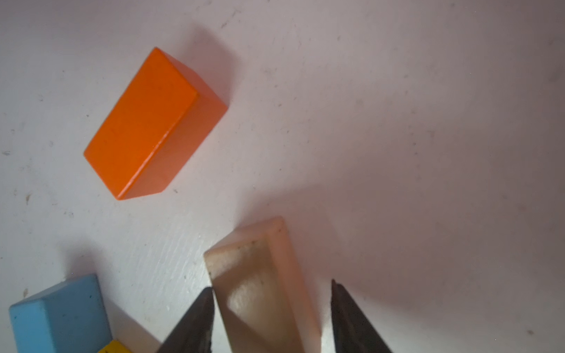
Of point 439,246 and point 42,239, nearest the camera position is point 439,246.
The camera sees point 400,144 at a depth of 10.7 cm.
In camera coordinates, point 485,22 has a depth of 9.9 cm.
Judging by eye, point 450,102 is 10.3 cm from the camera.
From the lens, point 74,166 is about 14.2 cm away.
